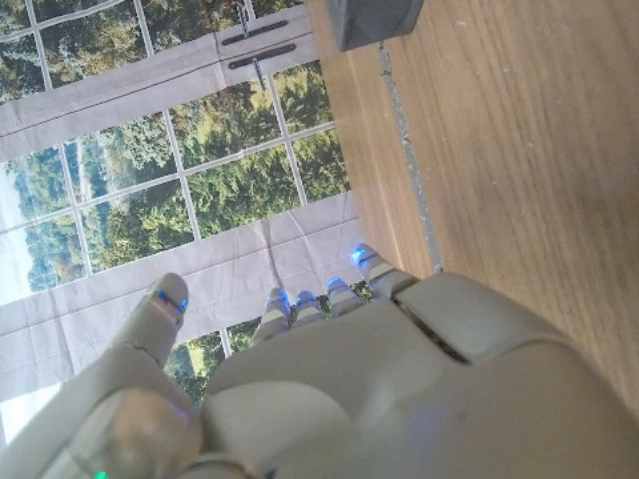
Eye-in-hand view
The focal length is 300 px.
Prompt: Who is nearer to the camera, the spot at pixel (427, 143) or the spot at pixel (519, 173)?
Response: The spot at pixel (519, 173).

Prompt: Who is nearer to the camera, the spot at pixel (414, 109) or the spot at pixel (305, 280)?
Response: The spot at pixel (414, 109).

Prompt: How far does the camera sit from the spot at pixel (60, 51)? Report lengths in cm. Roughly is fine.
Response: 52 cm.

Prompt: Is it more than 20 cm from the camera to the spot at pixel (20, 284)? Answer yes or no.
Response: Yes.

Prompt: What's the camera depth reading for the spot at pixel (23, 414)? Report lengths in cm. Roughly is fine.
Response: 45 cm.

